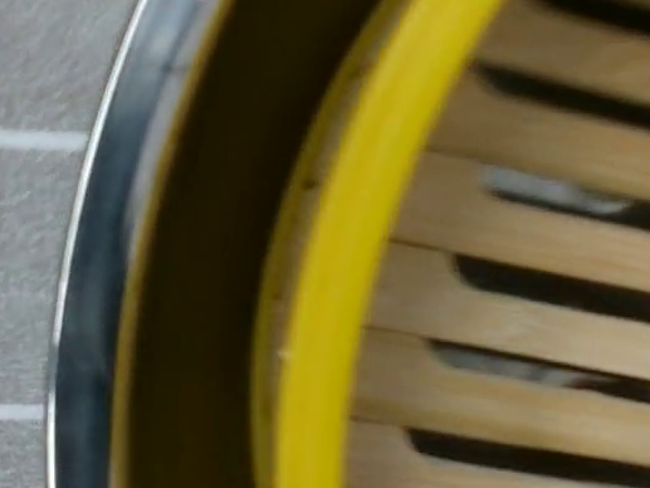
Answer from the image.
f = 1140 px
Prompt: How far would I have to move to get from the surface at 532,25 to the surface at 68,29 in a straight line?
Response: Measured in 3D, the distance from the surface at 532,25 to the surface at 68,29 is 6.9 centimetres.

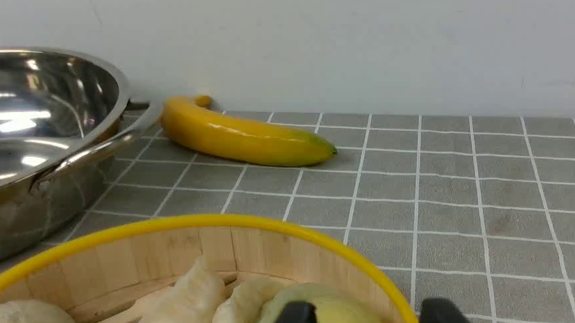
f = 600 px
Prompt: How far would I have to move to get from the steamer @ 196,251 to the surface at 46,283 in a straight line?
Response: Measured in 3D, the distance from the steamer @ 196,251 to the surface at 46,283 is 7.4 centimetres.

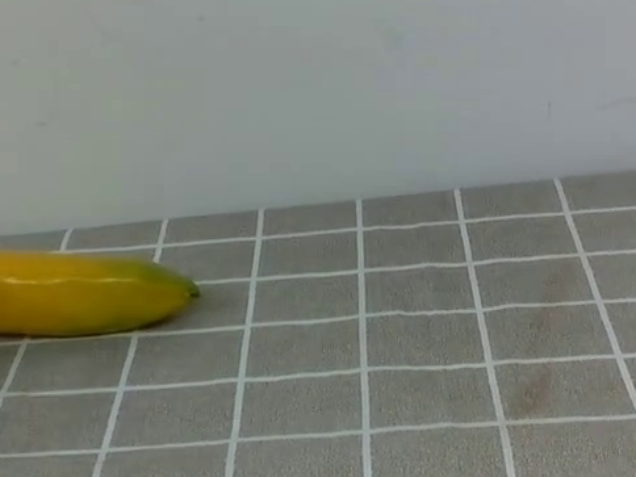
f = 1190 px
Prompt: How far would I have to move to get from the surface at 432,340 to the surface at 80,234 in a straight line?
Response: Measured in 3D, the distance from the surface at 432,340 to the surface at 80,234 is 19.3 centimetres.

